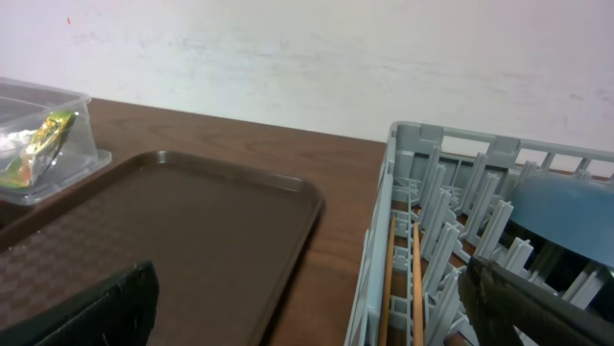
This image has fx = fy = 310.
The brown serving tray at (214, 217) — left of the gripper or not? Answer: Yes
Measured only along the gripper's pointing direction, how far away from the fingertips is the brown serving tray? Round it. Tell me briefly. Answer: 25 centimetres more.
